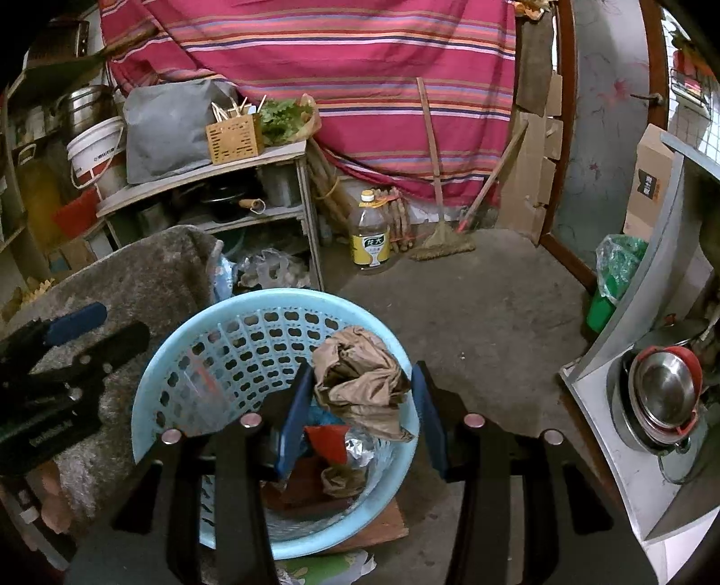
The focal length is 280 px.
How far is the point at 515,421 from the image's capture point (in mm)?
641

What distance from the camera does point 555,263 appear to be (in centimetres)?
116.8

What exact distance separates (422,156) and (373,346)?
3.990ft

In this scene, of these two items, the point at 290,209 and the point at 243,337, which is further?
the point at 290,209

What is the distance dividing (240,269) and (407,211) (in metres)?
0.800

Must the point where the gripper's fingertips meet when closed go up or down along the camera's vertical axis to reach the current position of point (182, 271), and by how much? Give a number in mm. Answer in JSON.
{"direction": "up", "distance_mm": 76}

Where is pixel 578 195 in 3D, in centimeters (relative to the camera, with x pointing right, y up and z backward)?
(103.3, 47.9, -94.6)

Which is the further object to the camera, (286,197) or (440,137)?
(440,137)

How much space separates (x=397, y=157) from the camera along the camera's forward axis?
3.646 feet

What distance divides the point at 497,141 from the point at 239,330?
1.411m

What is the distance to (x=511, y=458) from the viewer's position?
0.061 metres

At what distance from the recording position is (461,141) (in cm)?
109.3

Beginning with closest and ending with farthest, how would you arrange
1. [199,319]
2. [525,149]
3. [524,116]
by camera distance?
[199,319], [524,116], [525,149]

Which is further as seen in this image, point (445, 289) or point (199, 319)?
point (445, 289)

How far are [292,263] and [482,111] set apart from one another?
1108 mm

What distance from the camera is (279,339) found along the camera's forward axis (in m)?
0.317

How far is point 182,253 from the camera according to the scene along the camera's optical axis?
407 millimetres

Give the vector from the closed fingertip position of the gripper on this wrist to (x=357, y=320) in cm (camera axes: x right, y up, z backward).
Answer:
(-0.4, 1.4, -13.2)

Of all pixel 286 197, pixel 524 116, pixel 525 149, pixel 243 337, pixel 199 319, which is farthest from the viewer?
pixel 525 149

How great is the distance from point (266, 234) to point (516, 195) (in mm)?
1278

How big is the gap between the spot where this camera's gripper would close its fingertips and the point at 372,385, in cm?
2.1

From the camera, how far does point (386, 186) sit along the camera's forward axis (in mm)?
1201

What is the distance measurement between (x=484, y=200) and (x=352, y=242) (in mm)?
778

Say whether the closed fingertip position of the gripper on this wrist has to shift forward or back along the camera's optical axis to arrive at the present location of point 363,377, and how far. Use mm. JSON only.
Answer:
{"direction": "back", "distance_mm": 19}

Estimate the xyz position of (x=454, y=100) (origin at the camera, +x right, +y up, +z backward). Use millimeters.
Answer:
(420, 877, -962)

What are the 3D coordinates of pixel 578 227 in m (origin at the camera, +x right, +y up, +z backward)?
(1.056, 0.335, -1.006)

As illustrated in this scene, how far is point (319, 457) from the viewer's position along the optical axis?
307mm
